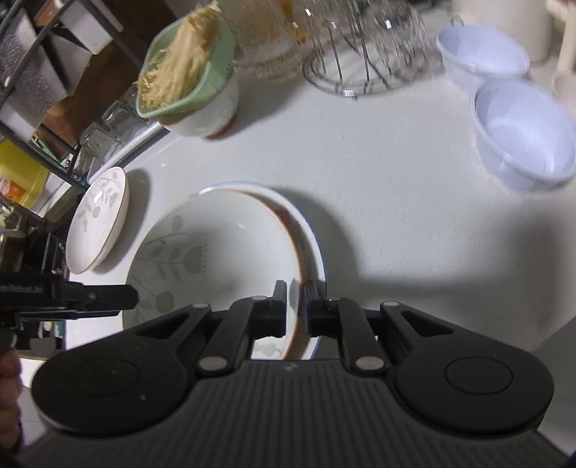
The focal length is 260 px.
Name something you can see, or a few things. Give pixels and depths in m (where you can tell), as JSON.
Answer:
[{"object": "dish rack", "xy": [39, 157]}, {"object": "blue-rimmed plate", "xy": [317, 248], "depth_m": 0.165}]

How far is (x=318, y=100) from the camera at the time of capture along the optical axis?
29.4 centimetres

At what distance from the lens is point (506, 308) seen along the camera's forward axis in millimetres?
140

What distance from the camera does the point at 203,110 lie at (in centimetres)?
26.2

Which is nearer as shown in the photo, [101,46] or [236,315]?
[236,315]

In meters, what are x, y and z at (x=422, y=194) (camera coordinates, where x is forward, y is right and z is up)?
(0.202, 0.109, 0.022)

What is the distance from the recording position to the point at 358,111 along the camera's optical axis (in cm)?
26.5

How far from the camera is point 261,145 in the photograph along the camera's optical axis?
295mm

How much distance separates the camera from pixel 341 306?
0.299 ft

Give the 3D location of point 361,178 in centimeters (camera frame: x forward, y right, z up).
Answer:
(22.9, 6.3, 3.8)

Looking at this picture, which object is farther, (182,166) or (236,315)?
(182,166)

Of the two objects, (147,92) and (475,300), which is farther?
(147,92)

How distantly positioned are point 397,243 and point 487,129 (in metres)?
0.155

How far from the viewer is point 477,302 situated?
5.97 inches

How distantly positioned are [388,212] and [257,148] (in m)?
0.164

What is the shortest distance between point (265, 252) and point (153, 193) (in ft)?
0.738

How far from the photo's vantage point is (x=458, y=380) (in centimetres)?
4.3

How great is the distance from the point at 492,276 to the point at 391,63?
0.242m
